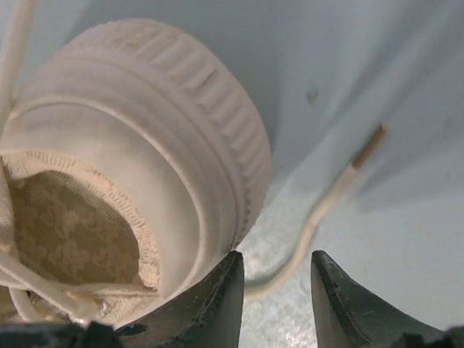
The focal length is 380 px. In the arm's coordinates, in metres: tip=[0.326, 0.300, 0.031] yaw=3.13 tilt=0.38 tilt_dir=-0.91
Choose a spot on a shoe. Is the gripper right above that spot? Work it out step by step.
Shoe: at (122, 192)
Spot straight below the gripper: (288, 223)
Gap right in the picture ≈ -0.038 m
Gap up in the picture ≈ 0.042 m
Picture right, in the arm's axes = (cos(yaw), sin(yaw)) = (cos(3.13), sin(3.13)) = (-1.000, 0.012)
Picture up, in the arm's axes = (-sin(yaw), cos(yaw)) = (-0.012, -1.000)
Move = gap right × picture right + gap up × picture up = -0.038 × (-1.000, 0.012) + 0.042 × (-0.012, -1.000) = (0.037, -0.042) m
Goal = tip + move = (0.326, 0.300) + (0.037, -0.042) = (0.363, 0.258) m
Length of the move = √(0.037² + (-0.042)²) = 0.056 m
Lined up (within 0.02 m)? 0.056 ≥ 0.02, so no
